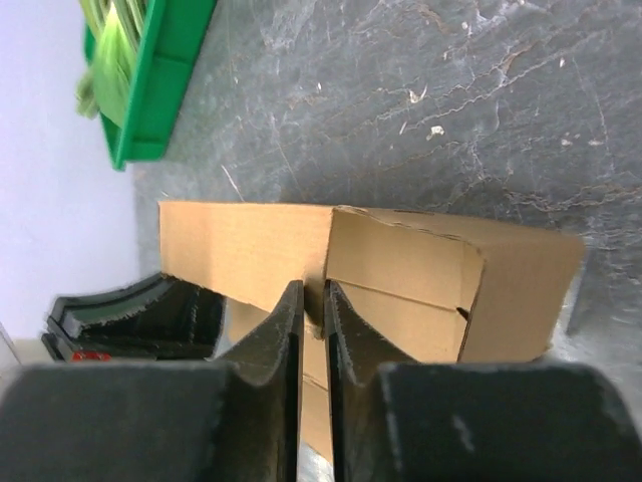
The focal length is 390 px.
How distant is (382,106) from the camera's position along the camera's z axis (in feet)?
0.78

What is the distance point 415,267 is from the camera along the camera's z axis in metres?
0.22

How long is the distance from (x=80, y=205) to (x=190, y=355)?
55.5 cm

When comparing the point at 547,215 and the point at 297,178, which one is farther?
the point at 297,178

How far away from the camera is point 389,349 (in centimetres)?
8.4

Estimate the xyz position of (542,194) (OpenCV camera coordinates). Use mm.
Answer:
(99, -21, 173)

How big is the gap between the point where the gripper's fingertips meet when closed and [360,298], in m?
0.07

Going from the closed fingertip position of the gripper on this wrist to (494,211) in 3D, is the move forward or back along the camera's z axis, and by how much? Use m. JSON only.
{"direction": "forward", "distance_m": 0.041}

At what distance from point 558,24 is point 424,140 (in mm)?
77

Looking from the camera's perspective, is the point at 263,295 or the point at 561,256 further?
the point at 263,295

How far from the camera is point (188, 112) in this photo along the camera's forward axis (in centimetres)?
46.3

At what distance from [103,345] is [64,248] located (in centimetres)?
56.5

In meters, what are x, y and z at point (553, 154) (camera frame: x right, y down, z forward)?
(0.101, -0.038, 0.168)

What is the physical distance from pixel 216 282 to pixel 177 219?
68 mm

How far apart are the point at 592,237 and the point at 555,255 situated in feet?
0.10

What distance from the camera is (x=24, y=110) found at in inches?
24.47

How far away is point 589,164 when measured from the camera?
15.8 centimetres

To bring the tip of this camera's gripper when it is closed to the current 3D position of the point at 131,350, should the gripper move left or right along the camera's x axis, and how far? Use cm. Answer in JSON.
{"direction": "left", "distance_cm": 11.2}

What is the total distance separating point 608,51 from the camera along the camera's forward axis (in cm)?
15.0

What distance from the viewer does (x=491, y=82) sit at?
0.608ft

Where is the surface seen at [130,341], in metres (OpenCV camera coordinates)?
(-0.117, 0.062, 0.242)

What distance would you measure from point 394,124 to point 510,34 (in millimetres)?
74

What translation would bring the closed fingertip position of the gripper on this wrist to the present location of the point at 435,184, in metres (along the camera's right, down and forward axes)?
(0.066, -0.049, 0.064)

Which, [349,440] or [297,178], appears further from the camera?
[297,178]

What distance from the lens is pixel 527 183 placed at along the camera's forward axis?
0.581 feet

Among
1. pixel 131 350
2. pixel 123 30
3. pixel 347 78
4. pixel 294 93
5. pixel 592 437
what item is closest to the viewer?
pixel 592 437

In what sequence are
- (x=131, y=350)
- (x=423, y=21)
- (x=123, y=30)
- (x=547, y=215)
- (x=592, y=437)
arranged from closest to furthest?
(x=592, y=437) < (x=547, y=215) < (x=423, y=21) < (x=131, y=350) < (x=123, y=30)
